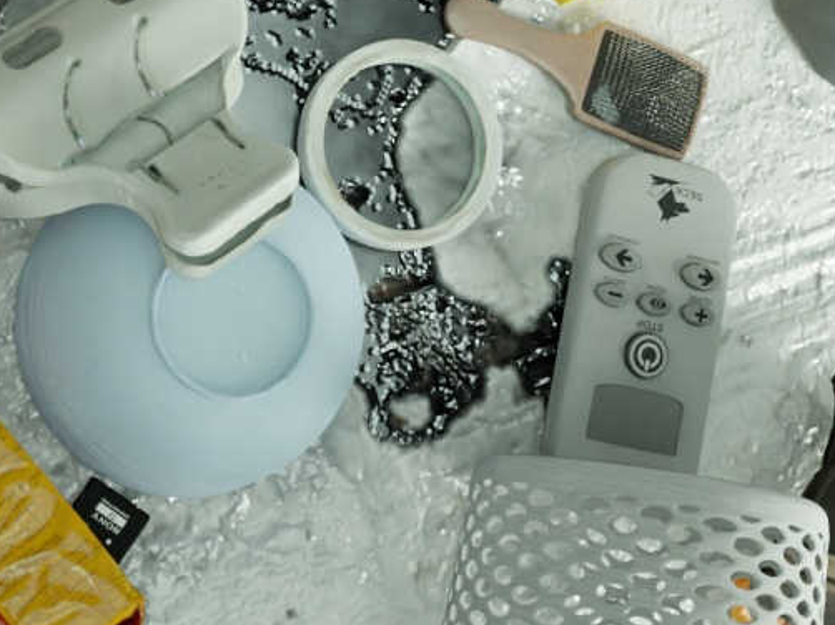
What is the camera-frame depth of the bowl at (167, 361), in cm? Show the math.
Edge pixels: (15, 341), (363, 341)
True size parallel to the image plane: about 14.1 cm
Size in the image = 363 - 15 = 348 px
Focal length: about 1530 px
Distance = focal length * true size / size in the image = 1530 * 14.1 / 348 = 62.0 cm
